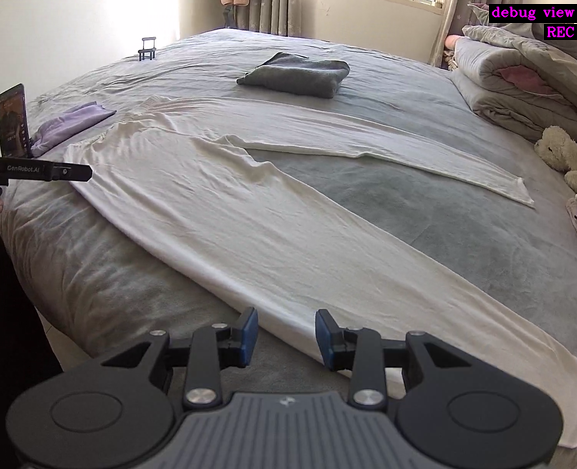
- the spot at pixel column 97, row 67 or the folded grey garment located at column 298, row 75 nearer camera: The folded grey garment located at column 298, row 75
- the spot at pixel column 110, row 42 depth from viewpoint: 1380 mm
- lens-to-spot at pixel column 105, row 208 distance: 257 mm
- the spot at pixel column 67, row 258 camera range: 211 mm
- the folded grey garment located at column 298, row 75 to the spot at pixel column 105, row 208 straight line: 460 mm
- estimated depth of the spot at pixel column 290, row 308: 196 mm
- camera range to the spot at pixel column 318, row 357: 171 mm
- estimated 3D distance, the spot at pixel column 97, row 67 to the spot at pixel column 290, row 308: 2171 mm
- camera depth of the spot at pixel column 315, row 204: 283 mm
